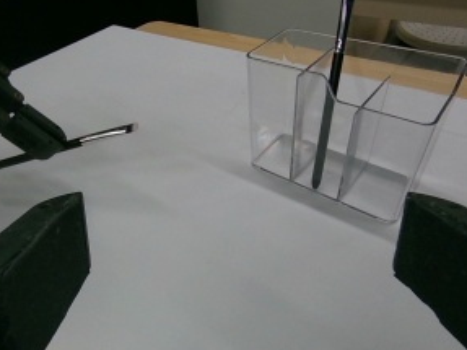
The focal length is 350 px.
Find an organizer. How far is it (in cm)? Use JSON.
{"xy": [401, 82], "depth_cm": 24.5}
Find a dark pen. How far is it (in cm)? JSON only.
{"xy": [331, 105], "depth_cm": 22.6}
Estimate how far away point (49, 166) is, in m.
0.348
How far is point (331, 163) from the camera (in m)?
0.255
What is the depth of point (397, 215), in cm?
24.6
